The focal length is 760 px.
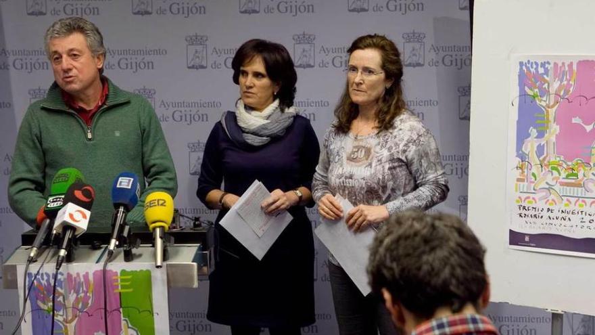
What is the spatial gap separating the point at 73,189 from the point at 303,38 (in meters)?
1.93

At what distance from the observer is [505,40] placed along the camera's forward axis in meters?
2.69

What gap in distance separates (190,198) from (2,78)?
1.13 m

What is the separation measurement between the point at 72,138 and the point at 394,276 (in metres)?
1.81

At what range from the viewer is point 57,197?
6.95 ft

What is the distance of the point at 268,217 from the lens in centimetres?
301

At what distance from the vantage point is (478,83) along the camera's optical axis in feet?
9.02

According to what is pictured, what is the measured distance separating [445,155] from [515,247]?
3.68 feet

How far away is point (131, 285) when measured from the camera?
2.07 m

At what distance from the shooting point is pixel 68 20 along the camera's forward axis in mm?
2867

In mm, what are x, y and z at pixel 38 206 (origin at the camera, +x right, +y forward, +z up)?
(-920, 2680, -137)

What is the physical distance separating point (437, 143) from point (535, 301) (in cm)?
123

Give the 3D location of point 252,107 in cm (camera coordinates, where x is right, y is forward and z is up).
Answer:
(-19, 313, 25)

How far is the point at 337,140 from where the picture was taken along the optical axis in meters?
2.87

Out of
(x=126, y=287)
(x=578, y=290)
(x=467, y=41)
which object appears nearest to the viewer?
(x=126, y=287)

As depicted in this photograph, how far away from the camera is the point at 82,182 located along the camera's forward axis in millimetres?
2188

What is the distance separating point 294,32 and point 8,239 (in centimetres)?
185

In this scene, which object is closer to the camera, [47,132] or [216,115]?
[47,132]

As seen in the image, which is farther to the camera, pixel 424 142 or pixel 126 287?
pixel 424 142

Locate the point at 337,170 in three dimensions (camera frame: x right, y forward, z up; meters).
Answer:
(0.15, 2.82, -0.01)

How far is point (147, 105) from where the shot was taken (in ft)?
9.87

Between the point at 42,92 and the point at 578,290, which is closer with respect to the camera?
the point at 578,290

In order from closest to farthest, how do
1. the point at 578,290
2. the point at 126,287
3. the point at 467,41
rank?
the point at 126,287
the point at 578,290
the point at 467,41
